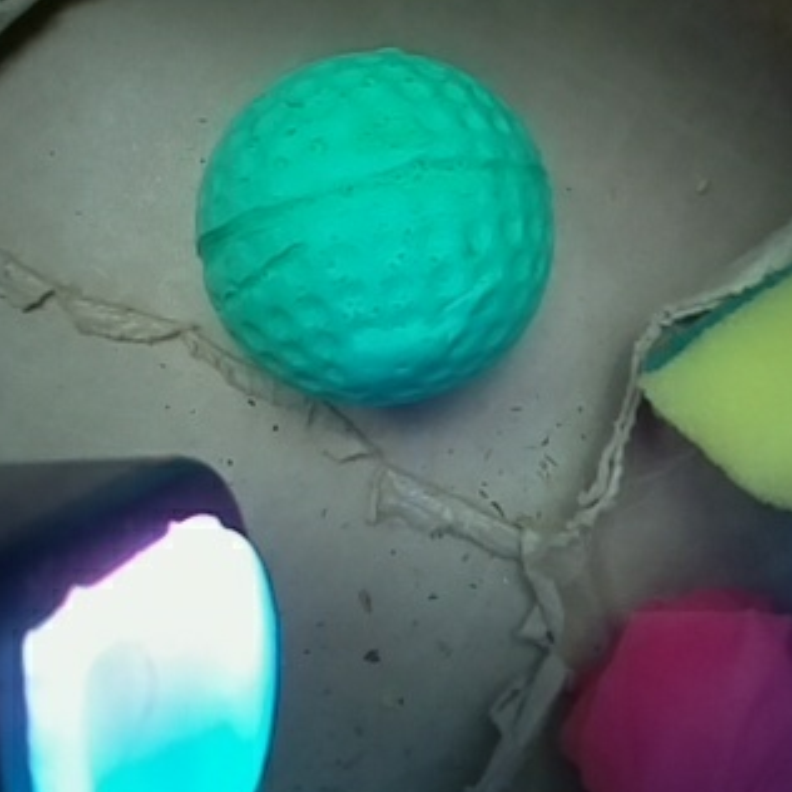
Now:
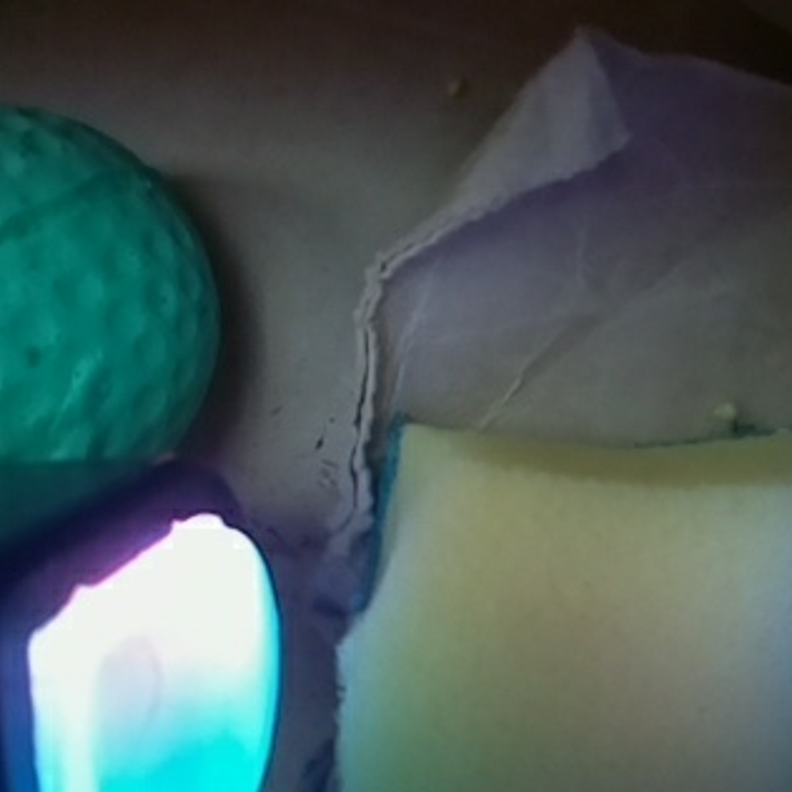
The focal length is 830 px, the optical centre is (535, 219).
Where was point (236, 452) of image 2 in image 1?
[482, 433]
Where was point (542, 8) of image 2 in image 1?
[782, 139]
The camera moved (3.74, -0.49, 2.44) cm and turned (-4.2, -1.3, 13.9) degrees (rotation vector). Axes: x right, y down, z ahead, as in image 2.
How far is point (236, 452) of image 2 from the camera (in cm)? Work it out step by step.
Match in image 1: (482, 433)
Lens distortion: small
Without the rotation = (482, 433) rotated by (4.2, 1.3, -13.9) degrees = (546, 374)
Parallax in x = 546 - 236 = 310 px
Pixels from centre = 546 - 535 = 11 px
Depth = (focal length * move right - pixels from centre * move ahead) / parallax = (830 * 3.74 - 11 * 2.44) / 310 = (3104.2 - 26.84) / 310 = 3077.36 / 310 = 9.9 cm
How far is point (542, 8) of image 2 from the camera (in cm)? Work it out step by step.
Match in image 1: (782, 139)
Lens distortion: small
Without the rotation = (782, 139) rotated by (4.2, 1.3, -13.9) degrees = (771, 16)
Parallax in x = 771 - 542 = 229 px
Pixels from centre = 771 - 535 = 236 px
Depth = (focal length * move right - pixels from centre * move ahead) / parallax = (830 * 3.74 - 236 * 2.44) / 229 = (3104.2 - 575.84) / 229 = 2528.36 / 229 = 11.0 cm
